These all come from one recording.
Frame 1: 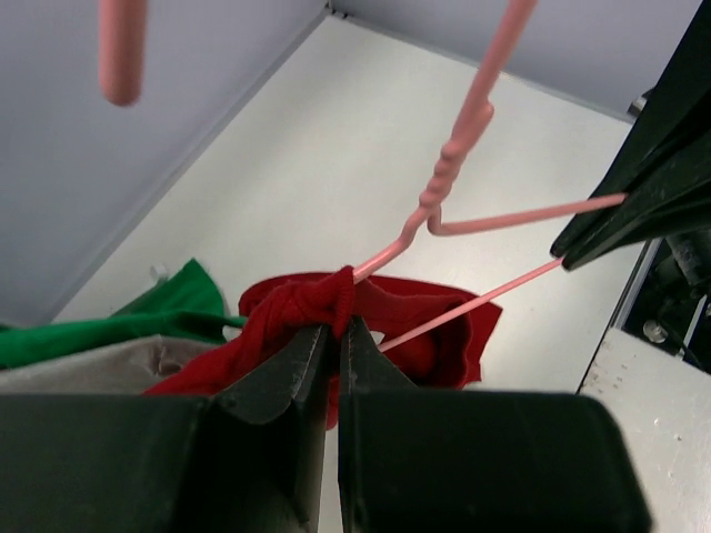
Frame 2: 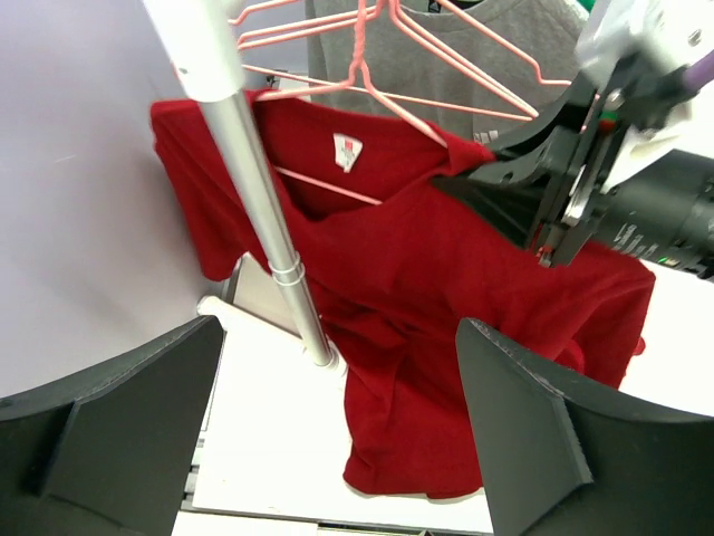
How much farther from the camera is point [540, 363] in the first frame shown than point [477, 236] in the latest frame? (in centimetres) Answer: 26 cm
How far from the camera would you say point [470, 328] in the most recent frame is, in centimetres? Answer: 13 cm
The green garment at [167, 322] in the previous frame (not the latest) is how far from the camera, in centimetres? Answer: 36 cm
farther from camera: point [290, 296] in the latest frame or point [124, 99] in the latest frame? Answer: point [124, 99] in the latest frame
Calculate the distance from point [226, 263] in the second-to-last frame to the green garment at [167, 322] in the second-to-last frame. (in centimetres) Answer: 33 cm
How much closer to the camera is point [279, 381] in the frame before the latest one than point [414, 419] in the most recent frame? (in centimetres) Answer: 41 cm
